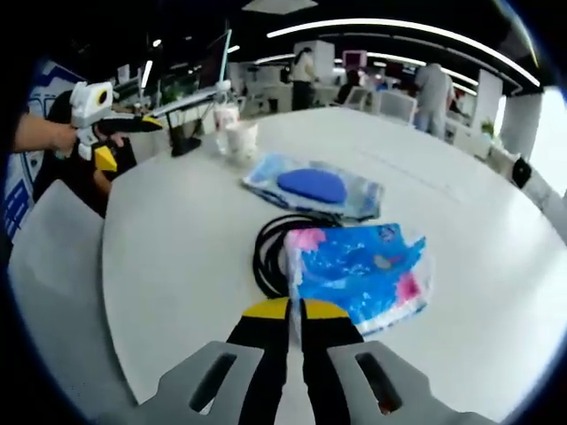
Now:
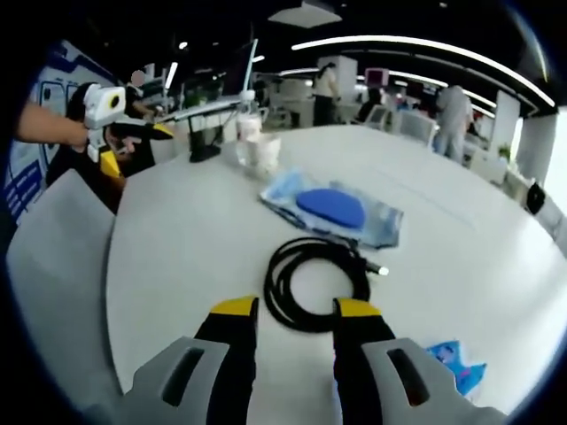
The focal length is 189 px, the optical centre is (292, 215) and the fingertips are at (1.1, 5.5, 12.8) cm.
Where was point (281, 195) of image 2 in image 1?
[263, 178]
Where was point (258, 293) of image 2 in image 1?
[247, 273]
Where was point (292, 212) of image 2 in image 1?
[274, 193]
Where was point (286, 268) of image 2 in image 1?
[273, 246]
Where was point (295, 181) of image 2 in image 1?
[276, 164]
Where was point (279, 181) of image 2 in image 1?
[260, 165]
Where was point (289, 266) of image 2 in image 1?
[275, 244]
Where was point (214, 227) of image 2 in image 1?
[201, 215]
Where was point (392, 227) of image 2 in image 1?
[373, 200]
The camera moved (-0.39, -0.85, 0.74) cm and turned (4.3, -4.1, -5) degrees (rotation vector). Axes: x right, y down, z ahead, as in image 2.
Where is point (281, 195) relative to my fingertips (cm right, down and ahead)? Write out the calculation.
Same point in image 1: (263, 178)
Lens distortion: small
With the camera's turn undone = (263, 178) rotated by (-4.3, 4.1, 5) degrees = (280, 191)
Shift in y = 191 − 195 = -4 px, too small to triangulate
Estimated depth ≈ 30.2 cm
Right of the camera = (x − centre x) × depth / focal length = (281 − 292) × 30.2 / 189 = -1.8 cm
Down from the camera = (y − centre y) × depth / focal length = (195 − 215) × 30.2 / 189 = -3.2 cm
Offset = (right, down, depth) − fingertips = (-1.8, -3.2, 30.2) − (1.1, 5.5, 12.8) = (-2.9, -8.7, 17.4) cm
Would the fingertips close on that exact spot? no
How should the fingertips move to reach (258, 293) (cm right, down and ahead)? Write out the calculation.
Same point in image 1: (247, 273)
Lens distortion: small
With the camera's turn undone = (247, 273) rotated by (-4.3, 4.1, 5) degrees = (255, 284)
Shift in y = 284 − 293 = -9 px, too small to triangulate
Estimated depth ≈ 17.4 cm
Right of the camera ≈ -3.4 cm
Down from the camera ≈ 7.7 cm
Offset = (right, down, depth) − fingertips = (-3.4, 7.7, 17.4) − (1.1, 5.5, 12.8) = (-4.5, 2.2, 4.6) cm
Would the fingertips close on that exact spot? no
